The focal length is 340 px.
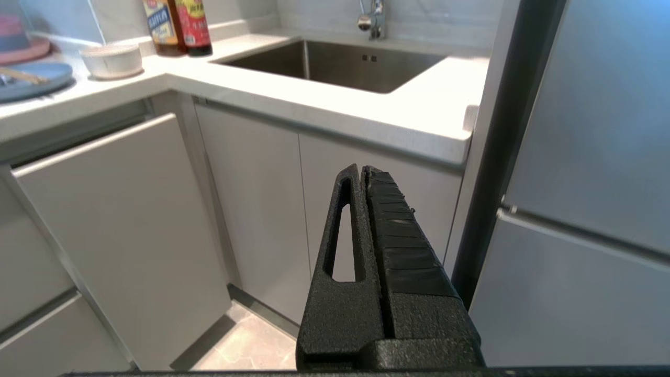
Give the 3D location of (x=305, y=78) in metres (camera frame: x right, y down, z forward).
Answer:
(-0.099, -0.375, 1.111)

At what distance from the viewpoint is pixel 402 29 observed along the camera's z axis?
96.6 centimetres

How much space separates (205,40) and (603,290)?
92.2 cm

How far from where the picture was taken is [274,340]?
3.529ft

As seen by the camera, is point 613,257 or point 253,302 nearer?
point 613,257

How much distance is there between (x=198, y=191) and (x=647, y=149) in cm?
82.2

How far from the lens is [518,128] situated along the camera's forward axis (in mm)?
403

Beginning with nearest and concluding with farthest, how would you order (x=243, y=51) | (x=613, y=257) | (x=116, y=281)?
(x=613, y=257)
(x=116, y=281)
(x=243, y=51)

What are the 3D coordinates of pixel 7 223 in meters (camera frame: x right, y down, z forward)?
(-0.595, 0.058, 0.603)

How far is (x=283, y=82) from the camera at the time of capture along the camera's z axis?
2.142ft

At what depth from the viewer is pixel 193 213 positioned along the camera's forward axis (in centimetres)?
83.7

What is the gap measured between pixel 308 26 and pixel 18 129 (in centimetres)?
84.8

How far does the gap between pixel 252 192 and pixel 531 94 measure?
2.036 feet

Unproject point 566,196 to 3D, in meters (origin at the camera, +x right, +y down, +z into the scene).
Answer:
(0.265, 0.006, 0.378)

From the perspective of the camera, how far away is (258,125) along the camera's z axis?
2.234ft

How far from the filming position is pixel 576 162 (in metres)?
0.36

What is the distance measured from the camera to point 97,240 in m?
0.66

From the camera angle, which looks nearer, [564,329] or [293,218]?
[564,329]

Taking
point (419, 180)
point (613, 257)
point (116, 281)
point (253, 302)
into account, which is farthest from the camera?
point (253, 302)

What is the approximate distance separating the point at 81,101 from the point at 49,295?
409mm

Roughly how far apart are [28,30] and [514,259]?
1339 mm

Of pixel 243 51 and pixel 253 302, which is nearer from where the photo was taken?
pixel 243 51

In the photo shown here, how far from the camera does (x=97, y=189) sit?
0.63 meters
